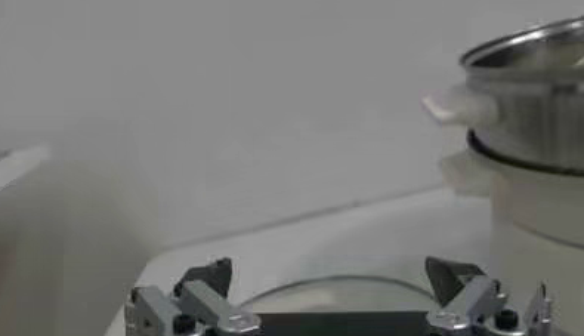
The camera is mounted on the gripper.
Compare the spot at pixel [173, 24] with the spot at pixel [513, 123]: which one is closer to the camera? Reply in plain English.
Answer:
Comparing the spot at pixel [173, 24] with the spot at pixel [513, 123], the nearer to the camera is the spot at pixel [513, 123].
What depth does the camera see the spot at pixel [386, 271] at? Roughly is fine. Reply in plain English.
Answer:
In this image, the depth of the spot at pixel [386, 271] is roughly 55 centimetres.
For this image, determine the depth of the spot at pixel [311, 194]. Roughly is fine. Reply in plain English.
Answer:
The spot at pixel [311, 194] has a depth from the camera of 75 centimetres.
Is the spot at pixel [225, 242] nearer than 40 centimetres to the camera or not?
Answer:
No.
